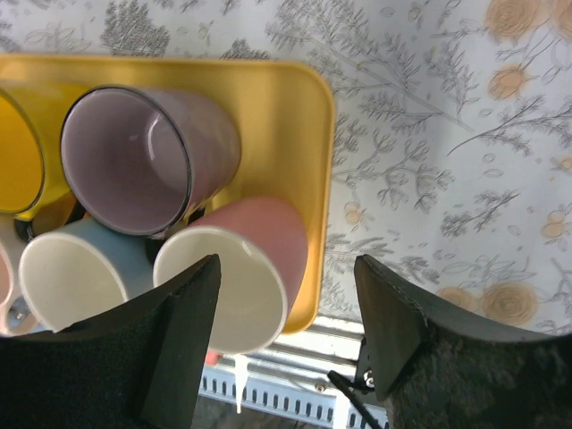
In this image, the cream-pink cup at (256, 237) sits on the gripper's left.
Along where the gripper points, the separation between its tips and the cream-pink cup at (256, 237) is 3 centimeters.
